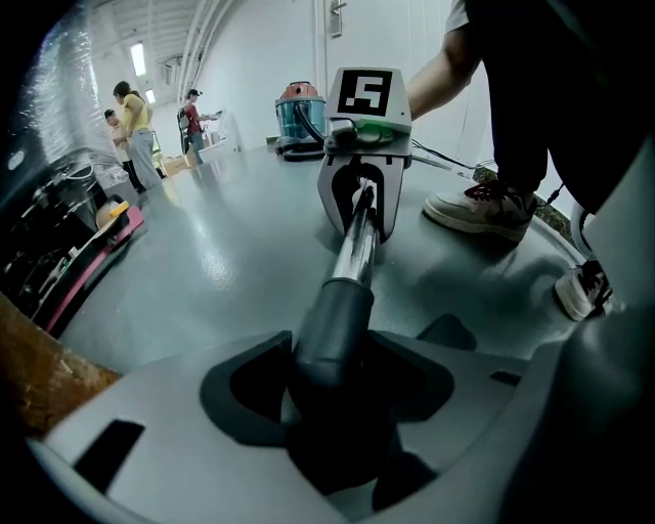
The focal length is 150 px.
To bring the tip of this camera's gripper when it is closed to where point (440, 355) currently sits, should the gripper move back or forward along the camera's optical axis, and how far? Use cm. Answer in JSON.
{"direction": "back", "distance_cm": 6.2}

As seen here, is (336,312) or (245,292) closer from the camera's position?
(336,312)

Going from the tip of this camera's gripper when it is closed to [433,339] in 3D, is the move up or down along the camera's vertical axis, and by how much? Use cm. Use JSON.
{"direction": "down", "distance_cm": 2.8}

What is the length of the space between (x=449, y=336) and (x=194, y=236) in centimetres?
43.9

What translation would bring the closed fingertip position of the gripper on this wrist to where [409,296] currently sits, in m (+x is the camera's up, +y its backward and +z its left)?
(0.009, -0.055, -0.087)

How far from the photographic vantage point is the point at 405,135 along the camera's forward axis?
135mm

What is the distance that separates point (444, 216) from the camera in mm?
258

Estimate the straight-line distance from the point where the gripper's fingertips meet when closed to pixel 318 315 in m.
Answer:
0.030

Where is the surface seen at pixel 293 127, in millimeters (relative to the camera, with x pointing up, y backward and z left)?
(813, -772, 217)

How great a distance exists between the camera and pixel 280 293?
0.558 feet

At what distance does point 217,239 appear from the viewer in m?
0.245

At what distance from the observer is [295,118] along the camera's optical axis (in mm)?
732

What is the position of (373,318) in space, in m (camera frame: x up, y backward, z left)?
(-0.061, -0.148, -0.045)

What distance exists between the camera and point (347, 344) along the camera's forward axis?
78 mm

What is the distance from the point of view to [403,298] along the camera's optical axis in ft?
0.535

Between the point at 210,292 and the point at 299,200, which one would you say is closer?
the point at 210,292

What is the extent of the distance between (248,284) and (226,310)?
0.041 m

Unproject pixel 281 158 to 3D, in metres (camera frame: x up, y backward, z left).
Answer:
(0.585, -0.784, 0.269)

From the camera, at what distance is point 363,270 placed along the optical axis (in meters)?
0.112

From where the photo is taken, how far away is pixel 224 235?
25.4cm

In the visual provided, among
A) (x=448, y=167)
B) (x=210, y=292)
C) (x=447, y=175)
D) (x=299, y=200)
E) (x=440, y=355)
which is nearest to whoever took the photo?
(x=440, y=355)

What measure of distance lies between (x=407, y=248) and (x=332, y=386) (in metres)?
0.216

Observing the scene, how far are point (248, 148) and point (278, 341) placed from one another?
2.889 m

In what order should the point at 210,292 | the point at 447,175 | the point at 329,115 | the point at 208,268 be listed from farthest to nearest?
1. the point at 447,175
2. the point at 208,268
3. the point at 210,292
4. the point at 329,115

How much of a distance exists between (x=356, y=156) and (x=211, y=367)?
0.220m

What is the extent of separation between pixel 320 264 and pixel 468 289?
205mm

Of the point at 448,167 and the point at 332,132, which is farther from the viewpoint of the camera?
the point at 448,167
